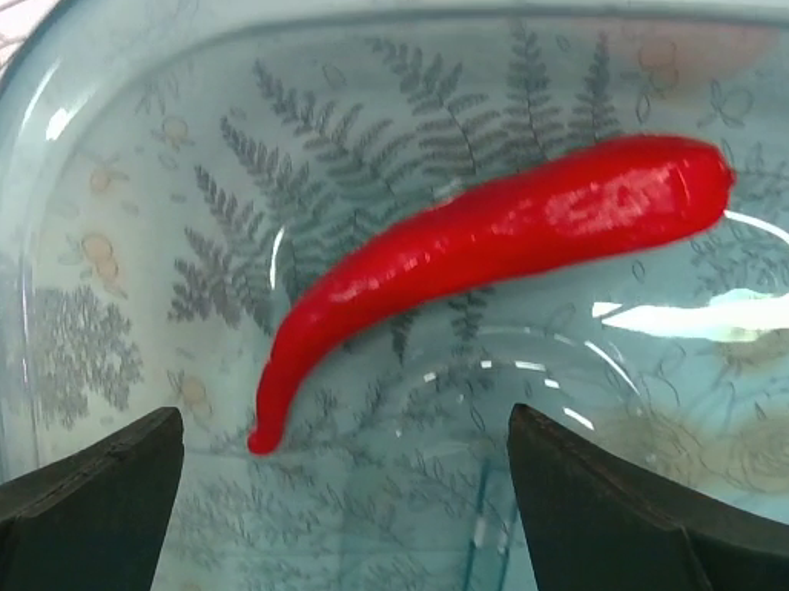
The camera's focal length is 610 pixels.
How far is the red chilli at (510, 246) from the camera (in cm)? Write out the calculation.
Actual span ≈ 13.2 cm
Edge pixels: (261, 374), (711, 145)
Span in the image = sqrt((711 - 261)^2 + (374 - 145)^2) = 505 px
Distance = focal length * actual span / span in the image = 610 * 13.2 / 505 = 15.9 cm
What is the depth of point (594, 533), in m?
0.099
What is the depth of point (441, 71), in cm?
16.7
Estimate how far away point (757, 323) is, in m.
0.170
